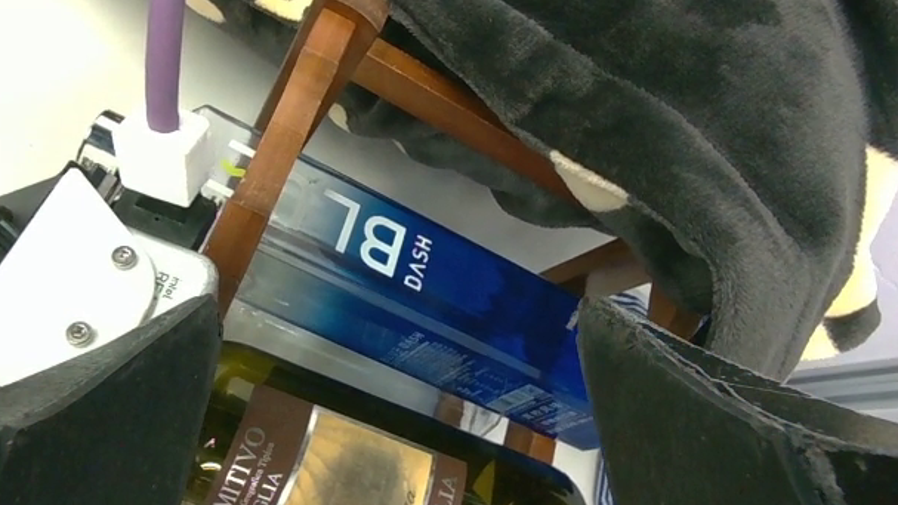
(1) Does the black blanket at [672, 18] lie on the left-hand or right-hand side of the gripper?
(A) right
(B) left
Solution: A
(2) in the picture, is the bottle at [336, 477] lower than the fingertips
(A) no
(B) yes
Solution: B
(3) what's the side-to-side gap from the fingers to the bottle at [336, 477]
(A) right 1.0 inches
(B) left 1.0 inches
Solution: B
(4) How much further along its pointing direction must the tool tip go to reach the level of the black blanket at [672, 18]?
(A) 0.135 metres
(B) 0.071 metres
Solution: A
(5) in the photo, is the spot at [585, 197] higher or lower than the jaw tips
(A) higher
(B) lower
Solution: A
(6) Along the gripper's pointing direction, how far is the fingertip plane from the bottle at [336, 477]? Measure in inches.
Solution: 0.3 inches
